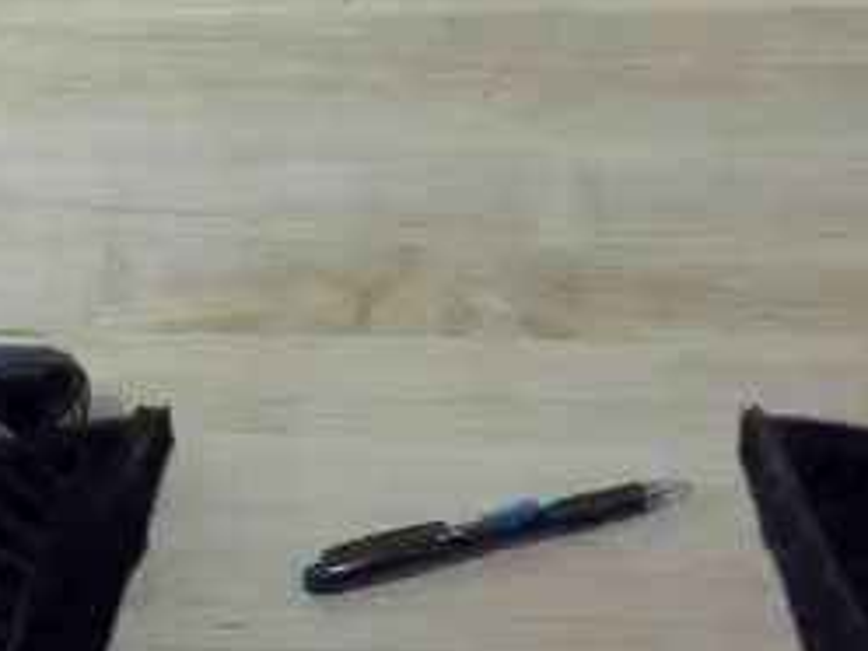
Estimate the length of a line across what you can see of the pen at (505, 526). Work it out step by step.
True size ≈ 14.2 cm
Edges: (304, 577), (681, 483)
Apparent size = sqrt((681 - 304)^2 + (577 - 483)^2) = 389 px
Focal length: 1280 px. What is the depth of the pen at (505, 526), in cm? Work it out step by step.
Depth = focal length * true size / apparent size = 1280 * 14.2 / 389 = 46.7 cm
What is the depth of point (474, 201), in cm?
55.8
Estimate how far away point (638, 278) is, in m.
0.529
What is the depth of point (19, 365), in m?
0.457
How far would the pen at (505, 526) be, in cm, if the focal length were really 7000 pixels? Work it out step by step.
Depth = focal length * true size / apparent size = 7000 * 14.2 / 389 = 255.5 cm
